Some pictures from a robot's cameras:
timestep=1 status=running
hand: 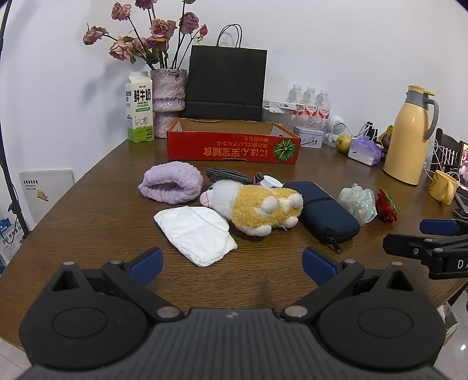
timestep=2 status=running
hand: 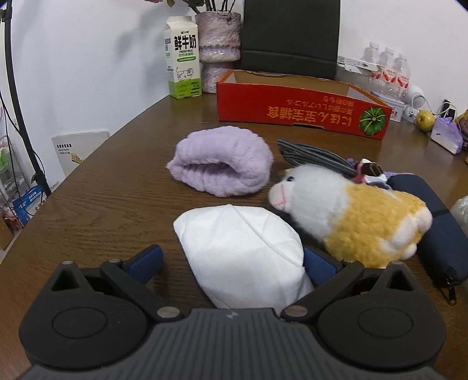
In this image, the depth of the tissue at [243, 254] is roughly thirteen centimetres.
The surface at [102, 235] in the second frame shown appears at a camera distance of sixteen centimetres.
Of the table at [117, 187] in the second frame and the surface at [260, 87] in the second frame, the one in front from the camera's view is the table at [117, 187] in the second frame.
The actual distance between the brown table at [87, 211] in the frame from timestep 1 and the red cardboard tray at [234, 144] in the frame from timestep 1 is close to thirty-four centimetres.
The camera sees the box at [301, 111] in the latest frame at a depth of thirty-three centimetres.
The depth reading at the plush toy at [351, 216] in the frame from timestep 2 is eleven centimetres.
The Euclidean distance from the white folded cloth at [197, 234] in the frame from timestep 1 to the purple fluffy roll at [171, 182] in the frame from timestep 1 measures eleven centimetres.
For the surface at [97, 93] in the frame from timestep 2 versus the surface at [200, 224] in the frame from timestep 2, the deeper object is the surface at [97, 93] in the frame from timestep 2.
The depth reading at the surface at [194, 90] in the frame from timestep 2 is fifty-two centimetres.
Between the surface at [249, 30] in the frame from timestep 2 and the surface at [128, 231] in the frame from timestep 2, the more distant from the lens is the surface at [249, 30] in the frame from timestep 2.
